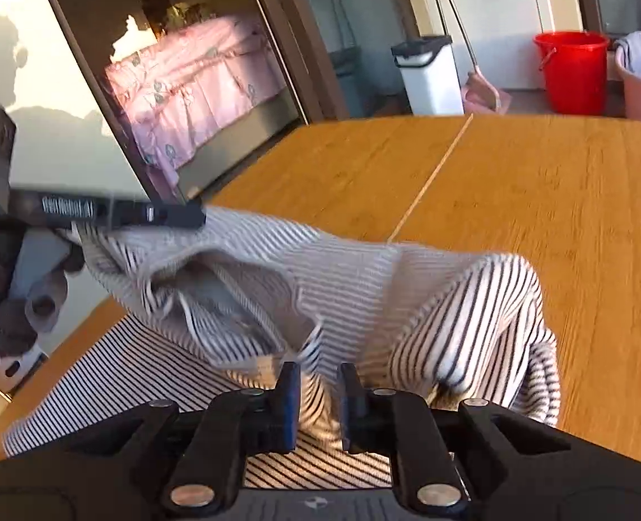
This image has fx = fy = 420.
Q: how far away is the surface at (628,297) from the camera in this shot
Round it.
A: Roughly 8 inches.
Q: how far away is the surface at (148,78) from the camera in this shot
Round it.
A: Roughly 56 inches.
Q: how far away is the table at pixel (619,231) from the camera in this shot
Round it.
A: Roughly 10 inches.
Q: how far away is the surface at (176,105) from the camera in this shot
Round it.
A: Roughly 61 inches.
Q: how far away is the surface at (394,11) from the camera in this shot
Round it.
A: Roughly 70 inches.
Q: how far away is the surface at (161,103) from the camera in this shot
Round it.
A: Roughly 58 inches.
